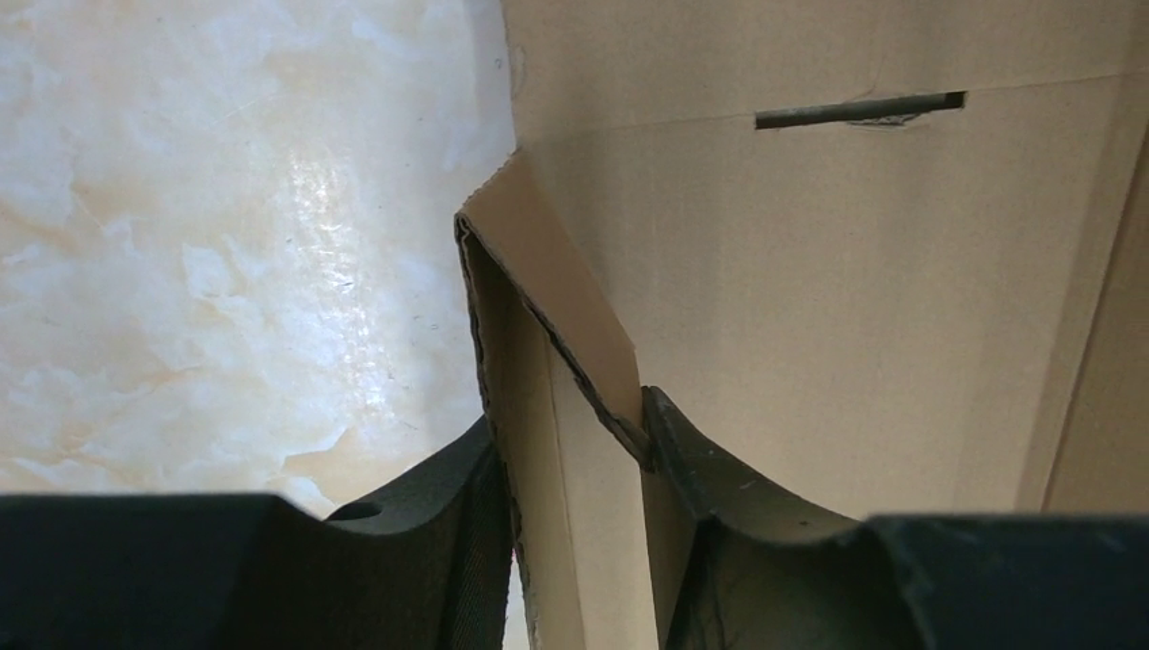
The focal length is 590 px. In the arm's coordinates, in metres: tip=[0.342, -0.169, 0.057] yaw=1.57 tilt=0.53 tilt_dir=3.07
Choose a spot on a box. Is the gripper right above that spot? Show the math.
Box: pixel (835, 244)
Going straight down, the gripper lands at: (579, 343)
Error right in the picture ≈ 0.077 m
Error up in the picture ≈ 0.032 m
Picture right, in the arm's axes = (cos(yaw), sin(yaw)) = (cos(1.57), sin(1.57)) = (0.001, 1.000)
Picture up, in the arm's axes = (-sin(yaw), cos(yaw)) = (-1.000, 0.001)
Move = error right × picture right + error up × picture up = 0.077 × (0.001, 1.000) + 0.032 × (-1.000, 0.001) = (-0.032, 0.077) m
Goal = tip + move = (0.342, -0.169) + (-0.032, 0.077) = (0.310, -0.092) m
Distance to move = √((-0.032)² + 0.077²) = 0.083 m
Lined up (within 0.02 m)? 0.083 ≥ 0.02, so no
